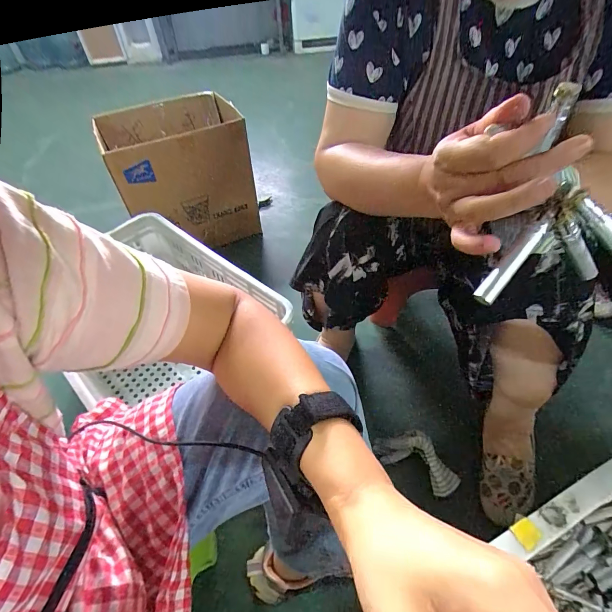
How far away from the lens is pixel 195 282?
0.966ft

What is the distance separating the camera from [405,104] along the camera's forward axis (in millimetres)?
502

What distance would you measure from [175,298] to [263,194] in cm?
118.1

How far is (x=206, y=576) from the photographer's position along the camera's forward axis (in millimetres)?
625

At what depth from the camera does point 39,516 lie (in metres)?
0.210

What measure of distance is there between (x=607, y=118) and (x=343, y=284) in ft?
1.277

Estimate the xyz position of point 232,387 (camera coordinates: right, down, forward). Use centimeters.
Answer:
(-6.1, 6.7, 29.6)

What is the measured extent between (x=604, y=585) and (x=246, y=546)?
55.9 cm

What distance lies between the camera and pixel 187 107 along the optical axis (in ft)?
3.494

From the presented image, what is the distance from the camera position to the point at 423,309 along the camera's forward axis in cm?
90.0

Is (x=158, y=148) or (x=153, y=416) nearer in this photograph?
(x=153, y=416)

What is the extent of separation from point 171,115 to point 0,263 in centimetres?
109.3

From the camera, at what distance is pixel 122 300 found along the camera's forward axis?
0.225 metres

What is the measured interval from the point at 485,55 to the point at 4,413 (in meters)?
0.594

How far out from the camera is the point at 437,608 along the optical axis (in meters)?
0.141

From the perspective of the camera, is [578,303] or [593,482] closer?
[593,482]

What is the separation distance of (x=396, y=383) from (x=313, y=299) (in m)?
0.372

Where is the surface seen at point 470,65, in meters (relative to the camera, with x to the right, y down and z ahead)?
(0.211, -0.310, 0.460)

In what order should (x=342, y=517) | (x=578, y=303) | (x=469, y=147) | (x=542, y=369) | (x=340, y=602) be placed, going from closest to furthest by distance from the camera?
1. (x=342, y=517)
2. (x=469, y=147)
3. (x=578, y=303)
4. (x=542, y=369)
5. (x=340, y=602)

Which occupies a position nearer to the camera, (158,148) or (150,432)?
(150,432)

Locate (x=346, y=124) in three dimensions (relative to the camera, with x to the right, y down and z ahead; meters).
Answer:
(0.063, -0.285, 0.560)

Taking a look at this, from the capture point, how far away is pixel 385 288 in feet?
1.893

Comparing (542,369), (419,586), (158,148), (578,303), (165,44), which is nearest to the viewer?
(419,586)
